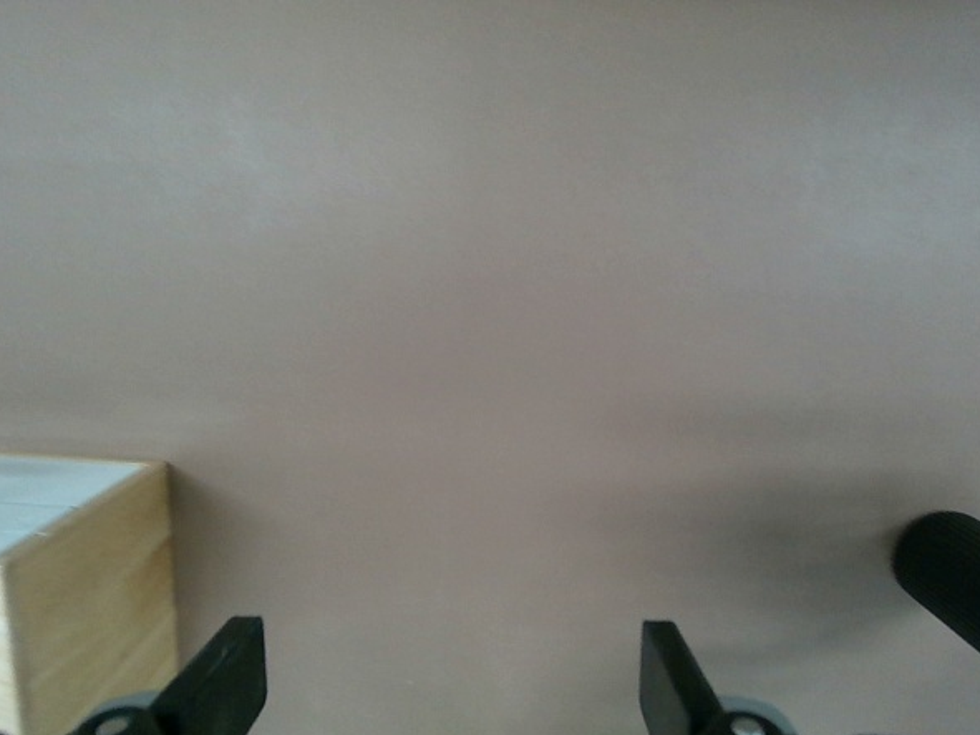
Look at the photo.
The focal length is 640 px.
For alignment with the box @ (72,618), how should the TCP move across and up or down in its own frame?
left by 305 mm, down by 136 mm

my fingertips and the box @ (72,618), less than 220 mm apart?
nope

